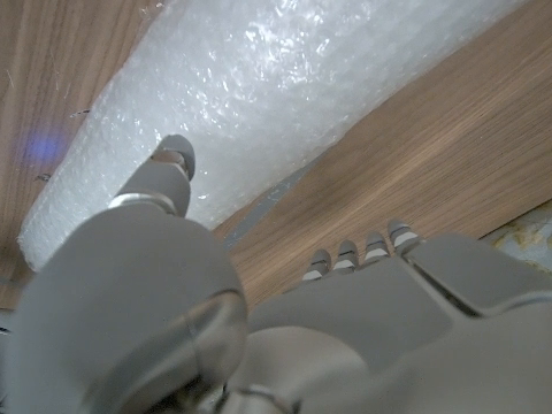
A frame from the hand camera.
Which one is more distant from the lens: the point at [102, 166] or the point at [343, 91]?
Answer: the point at [102, 166]
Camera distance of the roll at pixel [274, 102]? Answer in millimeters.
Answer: 132 mm
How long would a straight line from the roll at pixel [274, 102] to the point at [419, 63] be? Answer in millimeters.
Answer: 78 mm
